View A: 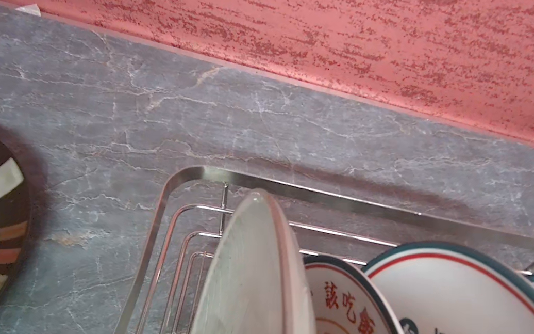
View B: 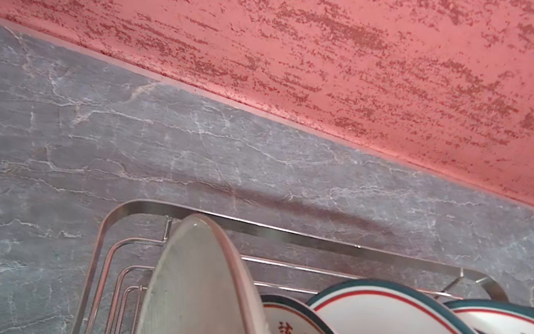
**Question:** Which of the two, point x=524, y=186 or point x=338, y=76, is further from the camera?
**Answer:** Point x=524, y=186

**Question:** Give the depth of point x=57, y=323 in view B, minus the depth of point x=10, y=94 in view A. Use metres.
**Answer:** -0.129 metres

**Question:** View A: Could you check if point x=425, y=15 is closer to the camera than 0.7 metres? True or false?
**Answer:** True

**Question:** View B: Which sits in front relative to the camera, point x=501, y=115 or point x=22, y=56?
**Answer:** Point x=22, y=56

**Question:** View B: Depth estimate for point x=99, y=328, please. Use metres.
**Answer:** 0.257 metres

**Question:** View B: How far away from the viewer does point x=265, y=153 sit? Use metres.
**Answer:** 0.426 metres

